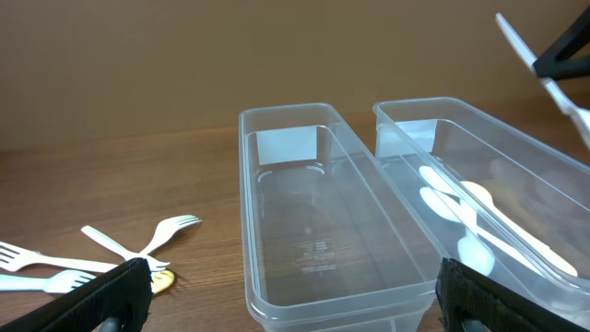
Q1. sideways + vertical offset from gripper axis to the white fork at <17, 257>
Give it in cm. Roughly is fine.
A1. Left: 30 centimetres and down: 16 centimetres.

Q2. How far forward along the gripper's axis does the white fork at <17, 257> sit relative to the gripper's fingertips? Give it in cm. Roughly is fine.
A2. Approximately 17 centimetres.

